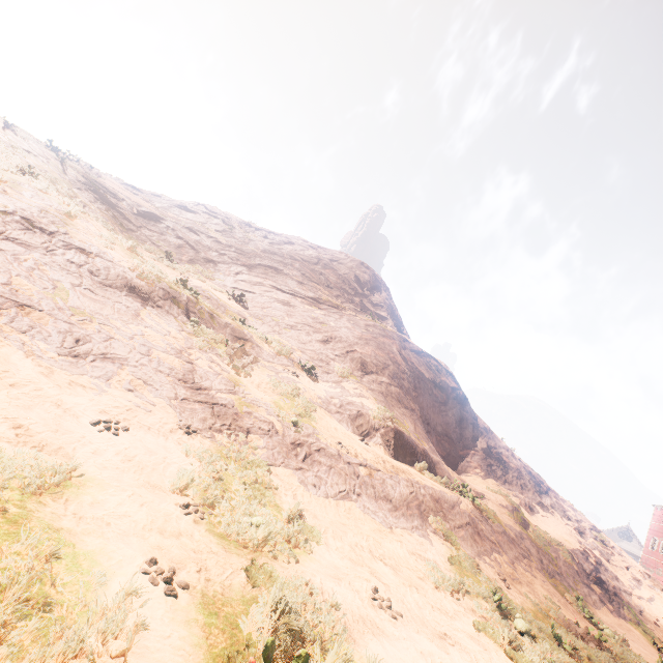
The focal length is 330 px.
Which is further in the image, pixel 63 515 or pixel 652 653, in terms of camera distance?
pixel 652 653

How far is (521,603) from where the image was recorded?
30.9 ft

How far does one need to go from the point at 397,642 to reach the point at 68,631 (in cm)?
424

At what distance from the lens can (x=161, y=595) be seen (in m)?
3.31

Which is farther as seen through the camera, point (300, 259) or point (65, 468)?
point (300, 259)

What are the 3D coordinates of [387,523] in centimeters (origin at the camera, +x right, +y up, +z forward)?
(156, -531, 916)

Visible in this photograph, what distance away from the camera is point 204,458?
6.84 m

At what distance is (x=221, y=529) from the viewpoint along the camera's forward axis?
4.99 metres

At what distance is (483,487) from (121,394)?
63.9ft

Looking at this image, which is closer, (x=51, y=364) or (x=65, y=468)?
(x=65, y=468)

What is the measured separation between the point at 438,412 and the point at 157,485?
21192 mm

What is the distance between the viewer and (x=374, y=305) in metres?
37.3

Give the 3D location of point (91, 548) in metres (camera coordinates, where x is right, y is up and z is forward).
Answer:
(-2.49, -2.25, 3.44)

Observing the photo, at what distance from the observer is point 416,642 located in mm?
4977

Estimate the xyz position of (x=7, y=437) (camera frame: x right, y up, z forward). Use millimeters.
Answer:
(-4398, -1443, 4504)

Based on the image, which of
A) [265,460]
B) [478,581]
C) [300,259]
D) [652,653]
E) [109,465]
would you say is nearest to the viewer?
[109,465]

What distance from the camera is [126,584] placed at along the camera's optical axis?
3.25 metres

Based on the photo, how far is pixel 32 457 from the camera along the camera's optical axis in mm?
4324

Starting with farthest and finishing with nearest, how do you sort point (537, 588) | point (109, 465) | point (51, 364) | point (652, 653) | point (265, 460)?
point (652, 653) → point (537, 588) → point (265, 460) → point (51, 364) → point (109, 465)

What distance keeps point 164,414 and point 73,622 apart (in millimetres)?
5281

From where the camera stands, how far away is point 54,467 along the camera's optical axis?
14.4 ft

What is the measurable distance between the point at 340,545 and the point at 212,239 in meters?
24.5

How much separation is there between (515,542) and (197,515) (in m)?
14.0
